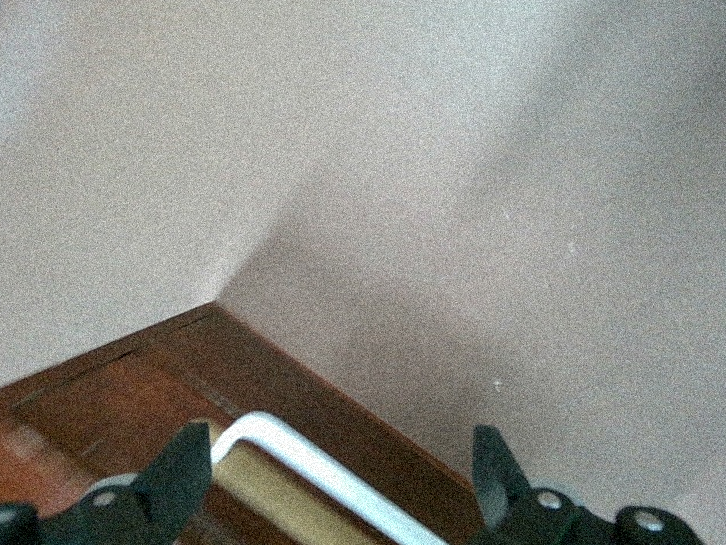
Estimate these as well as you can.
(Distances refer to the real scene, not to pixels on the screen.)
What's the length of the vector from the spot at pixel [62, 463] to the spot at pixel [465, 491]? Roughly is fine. Roughly 29 centimetres
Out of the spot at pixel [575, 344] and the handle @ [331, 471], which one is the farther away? The spot at pixel [575, 344]
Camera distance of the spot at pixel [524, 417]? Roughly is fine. Roughly 36 centimetres
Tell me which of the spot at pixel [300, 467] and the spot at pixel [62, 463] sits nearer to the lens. The spot at pixel [62, 463]
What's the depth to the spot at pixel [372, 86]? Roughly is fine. Roughly 35 centimetres
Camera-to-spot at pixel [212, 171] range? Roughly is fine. Roughly 38 centimetres
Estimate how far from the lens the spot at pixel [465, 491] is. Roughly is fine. Roughly 36 centimetres
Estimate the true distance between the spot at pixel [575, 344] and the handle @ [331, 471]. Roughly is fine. Roughly 22 centimetres
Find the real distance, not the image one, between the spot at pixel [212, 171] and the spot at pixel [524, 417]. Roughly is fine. Roughly 33 centimetres
